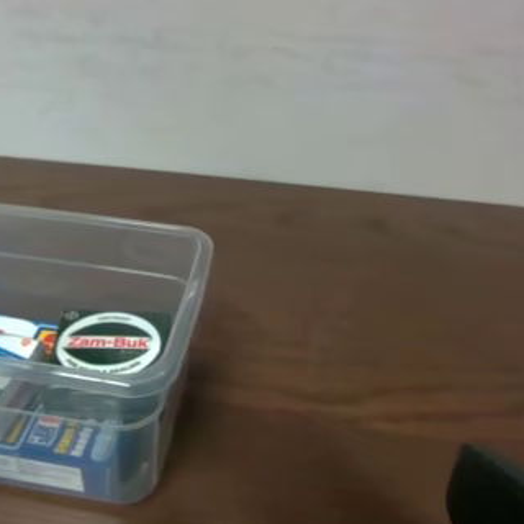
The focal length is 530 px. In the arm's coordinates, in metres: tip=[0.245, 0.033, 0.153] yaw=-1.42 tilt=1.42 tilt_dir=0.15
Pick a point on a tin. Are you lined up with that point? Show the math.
Tin: at (108, 344)
Going straight down, the gripper lands: below the image
Offset right in the image ≈ -0.044 m
Offset up in the image ≈ 0.163 m
Image right, in the arm's axes = (cos(yaw), sin(yaw)) = (cos(-1.42), sin(-1.42)) = (0.150, -0.989)
Image up, in the arm's axes = (-sin(yaw), cos(yaw)) = (0.989, 0.150)
Move = offset right * image right + offset up * image up = -0.044 * (0.150, -0.989) + 0.163 * (0.989, 0.150) = (0.155, 0.068) m
Target = tip + move = (0.245, 0.033) + (0.155, 0.068) = (0.400, 0.101) m
Length of the move = sqrt(0.155^2 + 0.068^2) = 0.169 m
Lined up (within 0.02 m)? 0.169 >= 0.02, so no
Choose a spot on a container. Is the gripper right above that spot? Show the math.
Container: at (108, 439)
Going straight down, the gripper lands: below the image
Offset right in the image ≈ -0.037 m
Offset up in the image ≈ 0.103 m
Image right, in the arm's axes = (cos(yaw), sin(yaw)) = (cos(-1.42), sin(-1.42)) = (0.150, -0.989)
Image up, in the arm's axes = (-sin(yaw), cos(yaw)) = (0.989, 0.150)
Move = offset right * image right + offset up * image up = -0.037 * (0.150, -0.989) + 0.103 * (0.989, 0.150) = (0.096, 0.052) m
Target = tip + move = (0.245, 0.033) + (0.096, 0.052) = (0.341, 0.085) m
Length of the move = sqrt(0.096^2 + 0.052^2) = 0.109 m
Lined up (within 0.02 m)? 0.109 >= 0.02, so no
